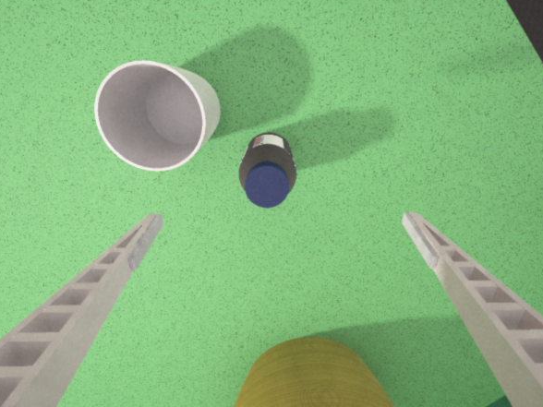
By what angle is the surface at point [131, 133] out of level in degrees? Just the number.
88

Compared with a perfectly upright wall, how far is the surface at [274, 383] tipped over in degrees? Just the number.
12

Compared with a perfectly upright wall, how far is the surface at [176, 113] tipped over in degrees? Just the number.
90

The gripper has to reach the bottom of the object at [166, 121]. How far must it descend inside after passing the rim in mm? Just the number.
74

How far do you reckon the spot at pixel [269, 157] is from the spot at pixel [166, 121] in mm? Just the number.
119

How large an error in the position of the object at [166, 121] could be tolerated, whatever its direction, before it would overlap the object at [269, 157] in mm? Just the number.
30

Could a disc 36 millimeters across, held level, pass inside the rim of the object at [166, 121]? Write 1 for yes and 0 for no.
1

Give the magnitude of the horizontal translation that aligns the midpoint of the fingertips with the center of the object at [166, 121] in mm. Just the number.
90

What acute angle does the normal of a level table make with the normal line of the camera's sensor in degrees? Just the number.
22

